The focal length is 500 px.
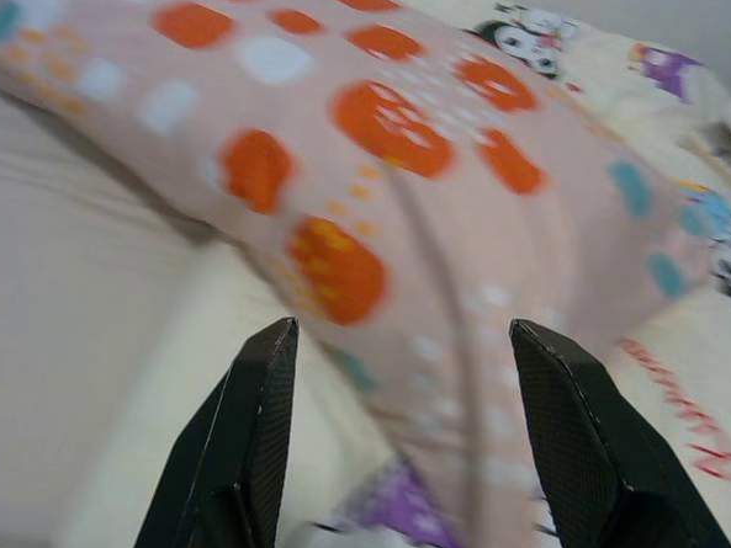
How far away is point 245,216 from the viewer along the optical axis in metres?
0.330

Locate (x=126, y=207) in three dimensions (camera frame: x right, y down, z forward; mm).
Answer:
(-213, -59, 443)

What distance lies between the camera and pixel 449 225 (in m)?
0.292

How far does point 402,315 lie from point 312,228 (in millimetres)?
76

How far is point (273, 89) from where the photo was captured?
13.40 inches

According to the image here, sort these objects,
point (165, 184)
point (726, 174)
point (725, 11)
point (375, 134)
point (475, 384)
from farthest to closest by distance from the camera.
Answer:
1. point (725, 11)
2. point (726, 174)
3. point (165, 184)
4. point (375, 134)
5. point (475, 384)

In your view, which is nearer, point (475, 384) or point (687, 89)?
point (475, 384)

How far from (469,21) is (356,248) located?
2.100 ft

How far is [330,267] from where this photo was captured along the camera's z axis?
0.302 meters

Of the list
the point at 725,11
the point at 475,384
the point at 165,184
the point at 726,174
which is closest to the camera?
the point at 475,384

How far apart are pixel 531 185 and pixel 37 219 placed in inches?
15.85

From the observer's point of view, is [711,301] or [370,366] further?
[711,301]

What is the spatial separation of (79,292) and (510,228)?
0.325 metres

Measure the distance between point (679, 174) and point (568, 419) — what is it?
71.8cm

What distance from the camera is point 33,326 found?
36.5 centimetres

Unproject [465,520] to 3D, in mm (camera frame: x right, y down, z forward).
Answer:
(58, 141, 285)

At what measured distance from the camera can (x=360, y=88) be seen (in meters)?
0.345

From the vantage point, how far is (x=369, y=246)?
0.294m

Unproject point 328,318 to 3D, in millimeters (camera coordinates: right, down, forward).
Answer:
(-23, 28, 315)

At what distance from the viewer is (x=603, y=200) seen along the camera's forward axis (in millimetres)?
362

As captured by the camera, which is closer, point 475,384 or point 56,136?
point 475,384

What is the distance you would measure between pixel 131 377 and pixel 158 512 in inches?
12.67

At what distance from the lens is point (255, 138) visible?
321mm
